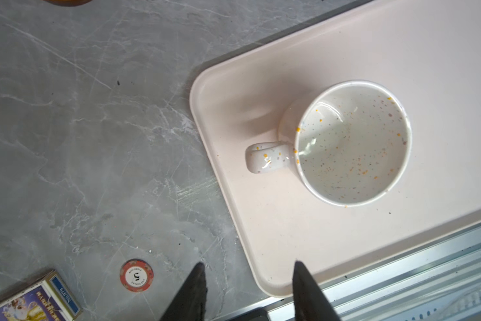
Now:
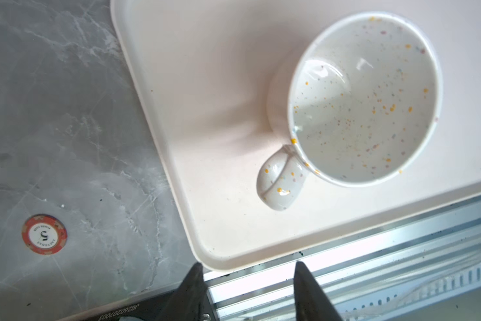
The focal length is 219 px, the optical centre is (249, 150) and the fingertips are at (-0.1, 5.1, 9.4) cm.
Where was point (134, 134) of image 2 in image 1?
[205, 189]
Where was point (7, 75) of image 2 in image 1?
[111, 155]
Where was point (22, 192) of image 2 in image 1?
[120, 242]
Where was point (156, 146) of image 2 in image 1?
[224, 196]
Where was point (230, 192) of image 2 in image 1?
[282, 229]
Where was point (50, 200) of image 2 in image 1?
[140, 247]
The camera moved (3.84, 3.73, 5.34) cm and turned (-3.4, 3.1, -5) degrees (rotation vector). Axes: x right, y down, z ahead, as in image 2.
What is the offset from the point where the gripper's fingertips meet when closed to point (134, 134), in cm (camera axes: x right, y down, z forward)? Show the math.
Same point in image 1: (205, 189)
Lens distortion: small
Without the rotation = (205, 189) rotated by (3.4, -3.1, 5) degrees = (190, 172)
Parallax in x = 190 − 134 = 56 px
Pixels from centre = 190 − 249 = -59 px
Depth = (focal length × move right − pixels from centre × move ahead) / parallax = (219 × 3.84 − (-59) × 5.34) / 56 = (840.96 − (-315.06)) / 56 = 1156.02 / 56 = 20.6 cm
Right of the camera = (x − centre x) × depth / focal length = (134 − 249) × 20.6 / 219 = -10.8 cm
Down from the camera = (y − centre y) × depth / focal length = (134 − 150) × 20.6 / 219 = -1.5 cm
From the fingertips = (right, down, depth) − fingertips = (-10.8, -1.5, 20.6) − (-0.1, 5.1, 9.4) = (-10.7, -6.6, 11.2) cm
Between the fingers? no
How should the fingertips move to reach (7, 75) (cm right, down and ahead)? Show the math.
Same point in image 1: (111, 155)
Lens distortion: small
Without the rotation = (111, 155) rotated by (3.4, -3.1, 5) degrees = (94, 129)
Parallax in x = 94 − 7 = 87 px
Pixels from centre = 94 − 249 = -155 px
Depth = (focal length × move right − pixels from centre × move ahead) / parallax = (219 × 3.84 − (-155) × 5.34) / 87 = (840.96 − (-827.7)) / 87 = 1668.66 / 87 = 19.2 cm
Right of the camera ≈ -21.2 cm
Down from the camera ≈ -6.1 cm
From the fingertips = (right, down, depth) − fingertips = (-21.2, -6.1, 19.2) − (-0.1, 5.1, 9.4) = (-21.1, -11.2, 9.8) cm
Between the fingers? no
